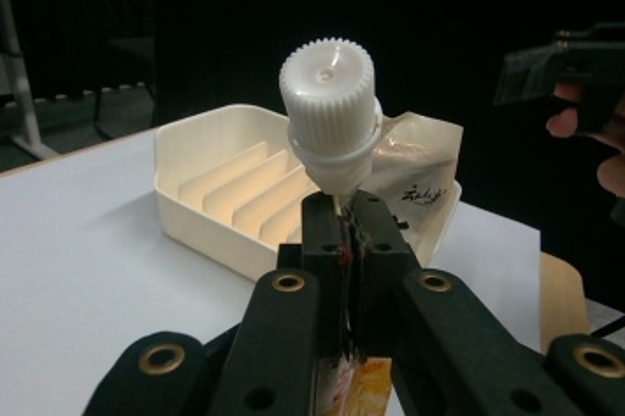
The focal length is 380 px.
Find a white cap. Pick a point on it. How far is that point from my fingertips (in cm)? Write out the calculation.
Where the fingertips would meet: pixel (338, 232), depth: about 11.2 cm
White cap: pixel (332, 109), depth: about 7.7 cm
Forward = object depth - fingertip depth = 7.7 - 11.2 = -3.5 cm
Right of the fingertips: about -0.4 cm
Down from the fingertips: about -2.7 cm
Straight-line distance = sqrt(forward^2 + right^2 + down^2) = sqrt((-3.5)^2 + (-0.4)^2 + (-2.7)^2) = 4.4 cm
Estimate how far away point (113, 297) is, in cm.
27.3
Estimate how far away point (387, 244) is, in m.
0.080
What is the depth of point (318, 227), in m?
0.090
